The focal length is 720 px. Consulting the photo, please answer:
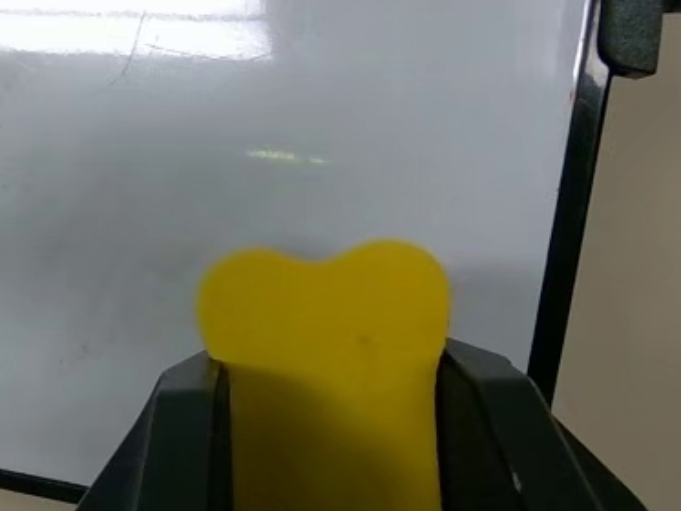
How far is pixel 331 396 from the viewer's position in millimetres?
87

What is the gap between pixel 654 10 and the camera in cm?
12.8

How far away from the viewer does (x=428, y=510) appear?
8.6cm

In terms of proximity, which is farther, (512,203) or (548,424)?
(512,203)

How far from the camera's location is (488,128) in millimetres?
134

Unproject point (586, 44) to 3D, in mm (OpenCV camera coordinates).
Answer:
(41, -36, 130)

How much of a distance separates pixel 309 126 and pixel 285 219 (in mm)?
18

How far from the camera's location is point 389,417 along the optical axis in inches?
3.43

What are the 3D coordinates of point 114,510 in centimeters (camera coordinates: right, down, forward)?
(-2.1, 2.4, 6.5)

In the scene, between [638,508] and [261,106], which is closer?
[638,508]

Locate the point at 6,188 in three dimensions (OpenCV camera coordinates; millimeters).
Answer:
(-69, -14, 144)

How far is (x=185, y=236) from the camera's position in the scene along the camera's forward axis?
14.2 cm

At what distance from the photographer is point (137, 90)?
13.9cm

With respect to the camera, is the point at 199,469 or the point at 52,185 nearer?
the point at 199,469

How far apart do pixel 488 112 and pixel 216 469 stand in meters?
0.09

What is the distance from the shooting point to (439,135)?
13.5 cm

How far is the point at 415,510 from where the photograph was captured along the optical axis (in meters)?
0.09

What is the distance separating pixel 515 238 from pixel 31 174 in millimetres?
96

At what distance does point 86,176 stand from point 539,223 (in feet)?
0.29
